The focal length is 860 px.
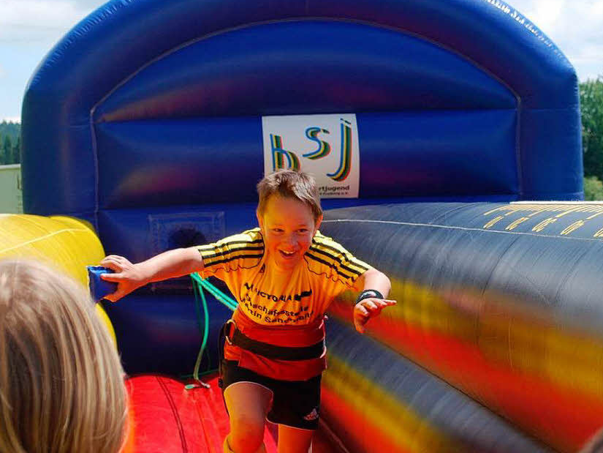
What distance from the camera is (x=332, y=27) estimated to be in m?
4.11

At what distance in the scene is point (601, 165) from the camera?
47.8 meters

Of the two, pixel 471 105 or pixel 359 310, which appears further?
pixel 471 105

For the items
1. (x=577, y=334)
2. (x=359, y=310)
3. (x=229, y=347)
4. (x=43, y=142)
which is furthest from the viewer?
(x=43, y=142)

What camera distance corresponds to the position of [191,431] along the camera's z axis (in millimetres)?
3096

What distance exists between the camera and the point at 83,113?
3.99 metres

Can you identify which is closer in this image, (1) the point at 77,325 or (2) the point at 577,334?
(1) the point at 77,325

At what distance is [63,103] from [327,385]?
5.94 feet

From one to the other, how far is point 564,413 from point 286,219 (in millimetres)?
916

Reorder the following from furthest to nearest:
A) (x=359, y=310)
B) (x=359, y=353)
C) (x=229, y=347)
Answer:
1. (x=359, y=353)
2. (x=229, y=347)
3. (x=359, y=310)

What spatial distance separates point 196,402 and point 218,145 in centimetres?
120

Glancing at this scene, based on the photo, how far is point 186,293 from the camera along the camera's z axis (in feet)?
13.5

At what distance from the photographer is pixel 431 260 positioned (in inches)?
95.0

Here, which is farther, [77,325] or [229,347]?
[229,347]

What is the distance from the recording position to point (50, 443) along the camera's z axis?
0.98 m

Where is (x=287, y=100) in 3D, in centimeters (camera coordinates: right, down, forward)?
(-7, -60, 412)

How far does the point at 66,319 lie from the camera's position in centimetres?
99

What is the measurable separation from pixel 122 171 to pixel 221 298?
974 mm

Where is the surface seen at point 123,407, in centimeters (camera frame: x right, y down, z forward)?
(-22, 22, 105)

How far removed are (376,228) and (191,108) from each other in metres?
1.39

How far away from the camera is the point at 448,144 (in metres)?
4.16

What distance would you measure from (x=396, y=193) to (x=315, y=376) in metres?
1.88

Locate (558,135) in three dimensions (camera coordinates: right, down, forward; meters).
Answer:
(1.26, -0.44, 4.26)
